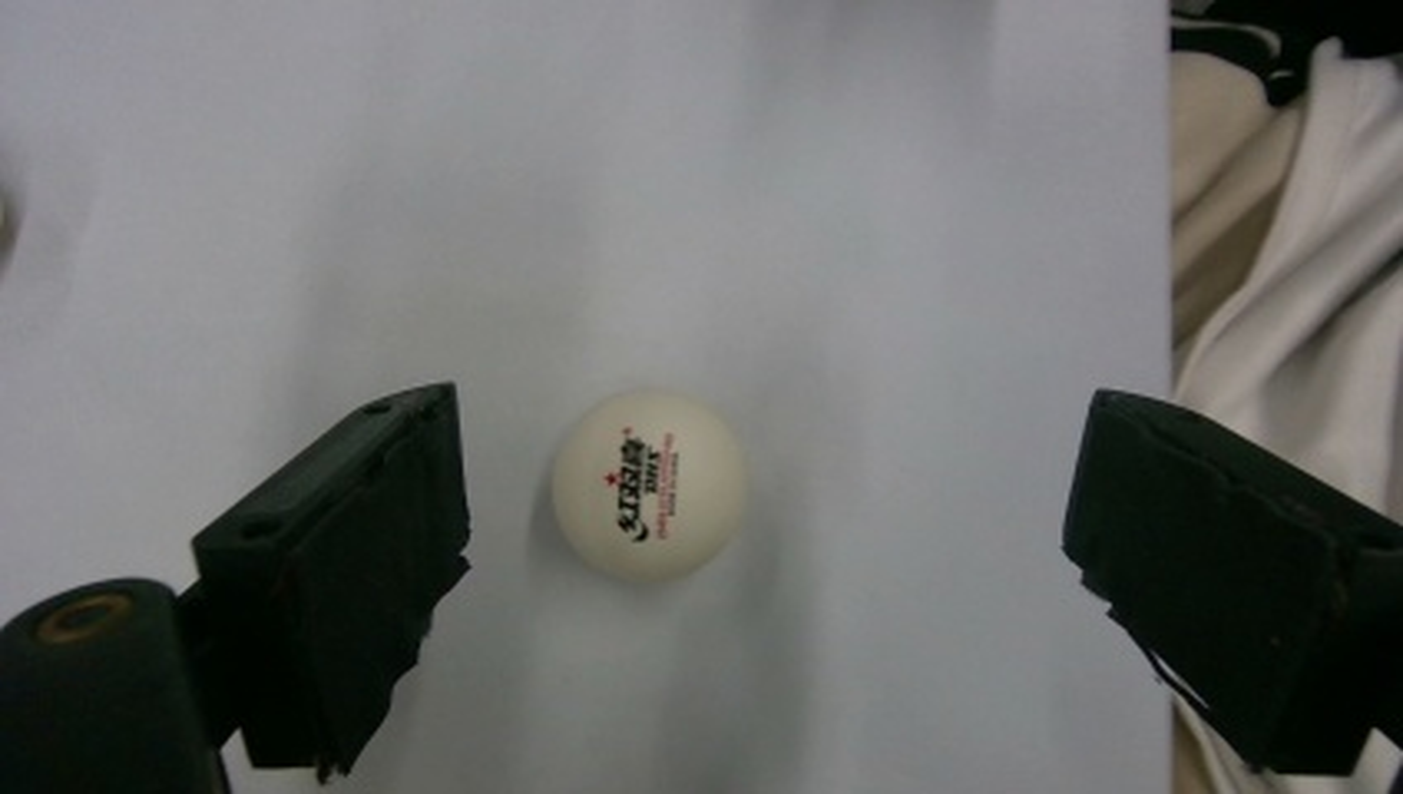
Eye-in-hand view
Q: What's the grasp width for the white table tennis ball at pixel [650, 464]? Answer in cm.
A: 3.8
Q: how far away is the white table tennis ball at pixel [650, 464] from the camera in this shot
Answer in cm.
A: 13.2
